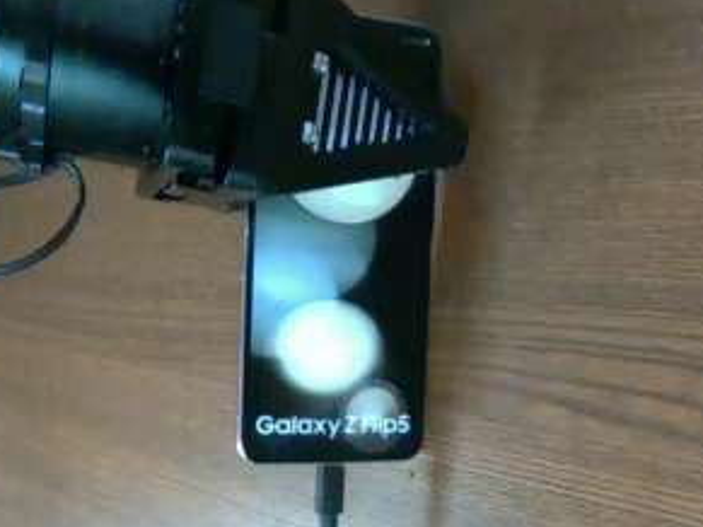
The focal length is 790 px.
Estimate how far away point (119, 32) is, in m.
0.204
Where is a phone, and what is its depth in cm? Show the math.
Location: (339, 242)
Edge pixels: (247, 314), (427, 323)
Apparent size = sqrt((427 - 247)**2 + (323 - 314)**2) = 180 px
Physical size ~ 6.4 cm
Distance from the camera = focal length * physical size / apparent size = 790 * 6.4 / 180 = 28.1 cm
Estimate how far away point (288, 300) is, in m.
0.271
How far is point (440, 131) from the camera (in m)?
0.260
